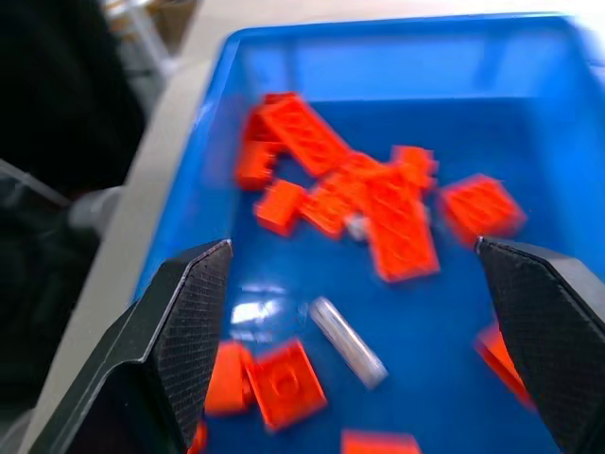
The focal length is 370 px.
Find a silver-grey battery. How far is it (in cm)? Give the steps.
Position in the image: (369, 368)
Edge pixels: (314, 302), (379, 381)
Span in pixels = √((379 − 314)² + (381 − 302)²) = 102 px
Actual span ≈ 4.9 cm
Depth = focal length × actual span ÷ span in pixels = 370 × 4.9 ÷ 102 = 17.8 cm
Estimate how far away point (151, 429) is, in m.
0.061
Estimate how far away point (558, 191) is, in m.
0.214
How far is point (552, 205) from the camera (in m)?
0.212
